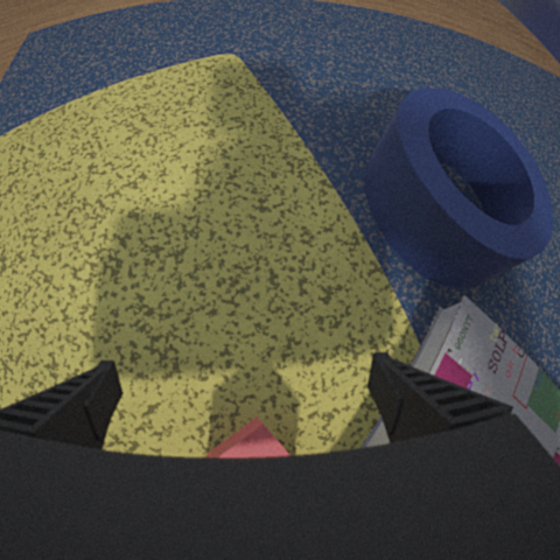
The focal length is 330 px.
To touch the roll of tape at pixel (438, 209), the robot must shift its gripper eight centimetres to the right, six centimetres up and three centimetres forward.
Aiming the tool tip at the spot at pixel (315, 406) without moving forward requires three centimetres to the right and three centimetres down.
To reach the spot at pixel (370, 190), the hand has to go right.
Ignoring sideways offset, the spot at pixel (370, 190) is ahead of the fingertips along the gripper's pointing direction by eight centimetres.
